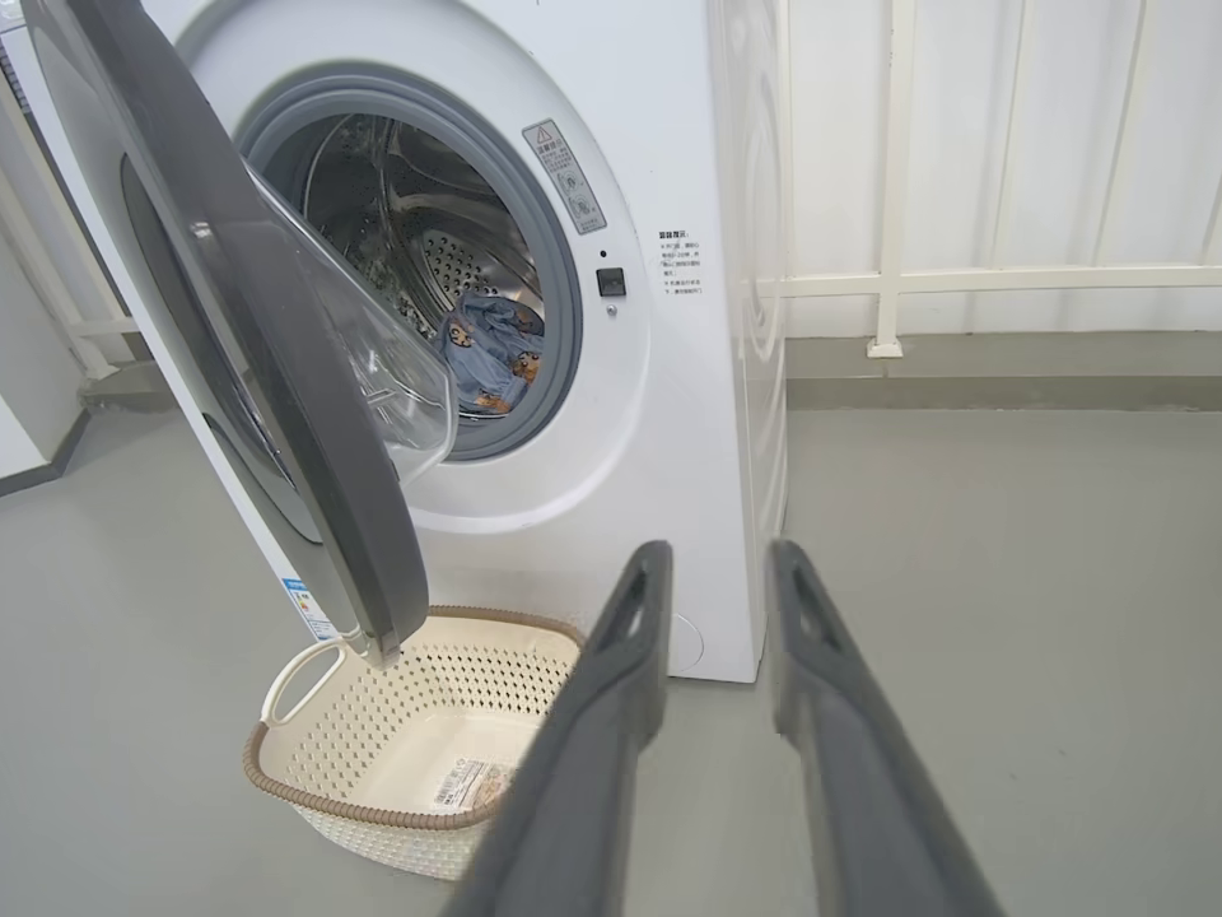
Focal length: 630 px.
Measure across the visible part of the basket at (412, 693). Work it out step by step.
True size ~ 22.3 cm
Endpoints: (334, 841), (459, 607)
Size in the image = sqrt((459 - 334)**2 + (841 - 607)**2) = 265 px
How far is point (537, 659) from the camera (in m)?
0.626
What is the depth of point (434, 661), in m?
0.662
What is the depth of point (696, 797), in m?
0.561
